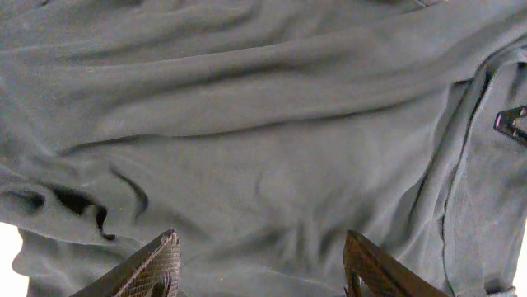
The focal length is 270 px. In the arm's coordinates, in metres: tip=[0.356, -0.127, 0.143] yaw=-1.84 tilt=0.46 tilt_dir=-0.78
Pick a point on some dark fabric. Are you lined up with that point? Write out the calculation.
Dark fabric: pixel (262, 124)
Going straight down, the gripper lands at: (223, 175)
Error right in the picture ≈ 0.036 m
Error up in the picture ≈ 0.046 m
Picture right, in the arm's axes = (cos(yaw), sin(yaw)) = (cos(-1.84), sin(-1.84)) = (-0.266, -0.964)
Picture up, in the arm's axes = (-sin(yaw), cos(yaw)) = (0.964, -0.266)
Move = error right × picture right + error up × picture up = 0.036 × (-0.266, -0.964) + 0.046 × (0.964, -0.266) = (0.035, -0.047) m
Target = tip + move = (0.356, -0.127) + (0.035, -0.047) = (0.391, -0.174) m
Distance to move = √(0.035² + (-0.047)²) = 0.059 m
Lined up (within 0.02 m)? 0.059 ≥ 0.02, so no
